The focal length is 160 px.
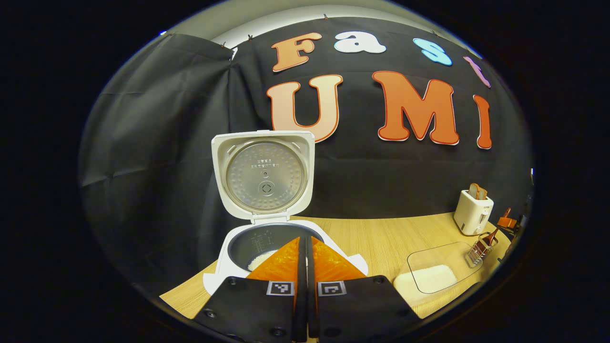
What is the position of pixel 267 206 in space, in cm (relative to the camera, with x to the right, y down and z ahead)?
(-9.8, 9.8, 38.5)

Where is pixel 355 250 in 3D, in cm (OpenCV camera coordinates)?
(18.0, 30.9, 45.5)

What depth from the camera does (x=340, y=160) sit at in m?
0.554

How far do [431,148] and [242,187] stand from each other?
2.103 feet

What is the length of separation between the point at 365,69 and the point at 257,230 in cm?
70.6

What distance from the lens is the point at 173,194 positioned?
45.5 centimetres

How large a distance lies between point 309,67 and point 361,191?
621 mm

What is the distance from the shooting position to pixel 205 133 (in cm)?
59.8

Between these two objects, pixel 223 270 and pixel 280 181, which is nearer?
pixel 223 270

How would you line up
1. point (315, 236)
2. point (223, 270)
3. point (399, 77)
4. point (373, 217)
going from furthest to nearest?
point (373, 217), point (399, 77), point (315, 236), point (223, 270)

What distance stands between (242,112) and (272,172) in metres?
0.551

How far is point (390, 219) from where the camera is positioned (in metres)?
0.595

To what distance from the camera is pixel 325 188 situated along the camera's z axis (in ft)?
2.007

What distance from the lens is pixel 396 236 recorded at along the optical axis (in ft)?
1.562

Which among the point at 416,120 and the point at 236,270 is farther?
the point at 416,120

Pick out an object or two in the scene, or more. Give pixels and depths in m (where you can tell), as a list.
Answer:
- pale wooden table (381, 240): 0.477 m
- white toaster (472, 212)
- white rice cooker (259, 238): 0.357 m
- small wire chopstick holder (476, 251)

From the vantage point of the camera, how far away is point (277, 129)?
2.006 ft

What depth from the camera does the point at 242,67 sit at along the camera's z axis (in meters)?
0.630
